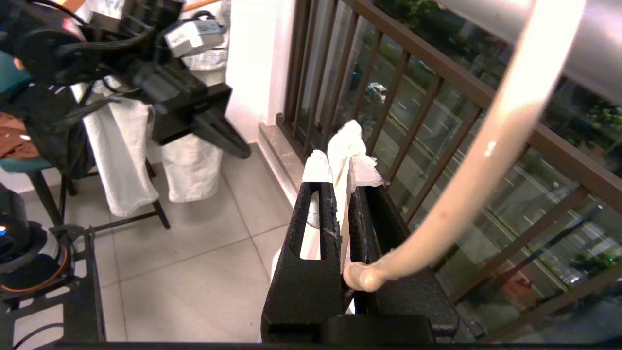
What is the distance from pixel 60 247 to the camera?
1.454 ft

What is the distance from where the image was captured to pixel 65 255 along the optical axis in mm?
447

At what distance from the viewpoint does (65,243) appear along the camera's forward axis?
1.496ft

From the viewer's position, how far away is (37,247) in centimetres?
40.0

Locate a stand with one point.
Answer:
[158,216]
